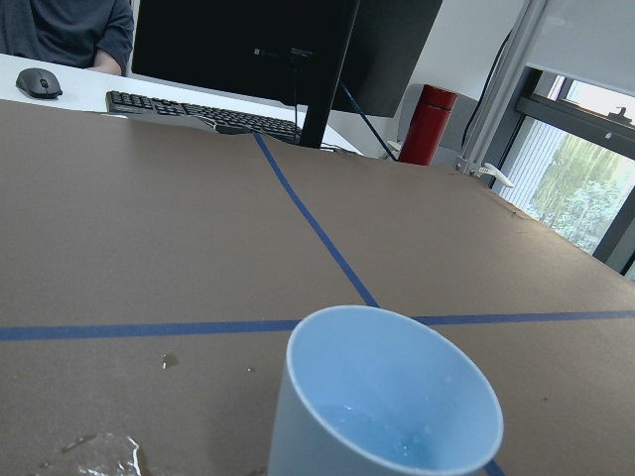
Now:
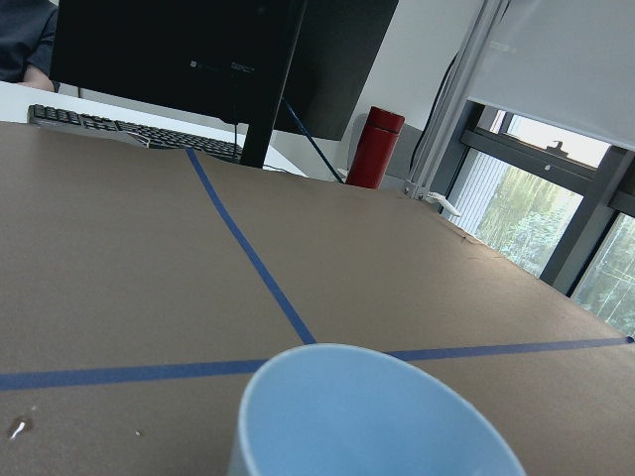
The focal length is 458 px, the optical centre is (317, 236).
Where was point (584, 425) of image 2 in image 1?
[616, 383]
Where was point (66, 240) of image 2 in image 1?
[172, 220]
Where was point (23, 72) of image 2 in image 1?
[93, 57]
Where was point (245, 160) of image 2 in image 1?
[304, 140]
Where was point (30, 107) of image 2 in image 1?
[107, 94]
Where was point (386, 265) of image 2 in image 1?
[438, 240]
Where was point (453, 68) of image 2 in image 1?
[508, 44]
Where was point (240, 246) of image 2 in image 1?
[309, 223]
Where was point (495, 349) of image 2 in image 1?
[538, 316]
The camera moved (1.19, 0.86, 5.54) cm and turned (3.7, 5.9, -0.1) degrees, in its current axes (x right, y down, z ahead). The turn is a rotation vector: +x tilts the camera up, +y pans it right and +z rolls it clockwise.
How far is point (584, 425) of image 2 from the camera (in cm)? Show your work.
Match in image 1: (616, 383)
Lens distortion: small
With the camera's turn undone = (616, 383) rotated by (-3.7, -5.9, 0.1) degrees = (558, 407)
Disparity in x = 558 - 584 = -26 px
Pixels from centre = 558 - 317 = 241 px
Depth = (focal length * move right - pixels from centre * move ahead) / disparity = (458 * 1.19 - 241 * 5.54) / (-26) = (545.02 - 1335.14) / (-26) = -790.12 / (-26) = 30.4 cm
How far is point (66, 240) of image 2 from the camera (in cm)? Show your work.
Match in image 1: (172, 220)
Lens distortion: small
With the camera's turn undone = (172, 220) rotated by (-3.7, -5.9, 0.1) degrees = (118, 249)
Disparity in x = 118 - 66 = 52 px
Pixels from centre = 118 - 317 = -199 px
Depth = (focal length * move right - pixels from centre * move ahead) / disparity = (458 * 1.19 - (-199) * 5.54) / 52 = (545.02 - (-1102.46)) / 52 = 1647.48 / 52 = 31.7 cm
